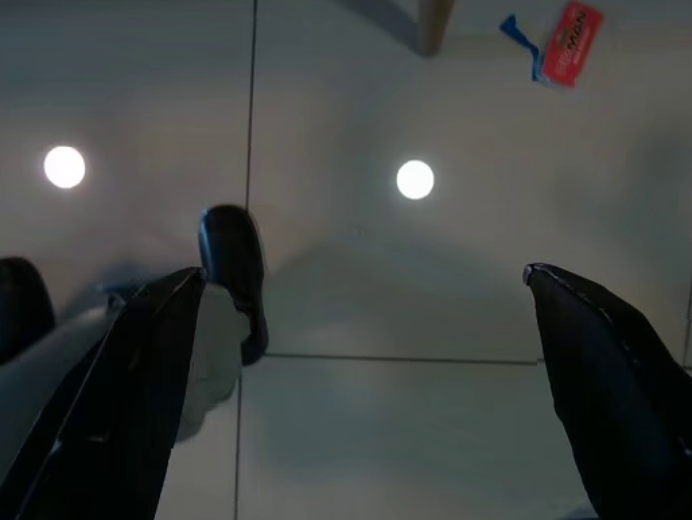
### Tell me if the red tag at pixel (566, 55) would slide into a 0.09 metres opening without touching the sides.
Yep

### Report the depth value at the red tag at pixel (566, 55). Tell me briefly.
0.653 metres or so.

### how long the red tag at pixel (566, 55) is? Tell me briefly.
It's 0.099 metres long.

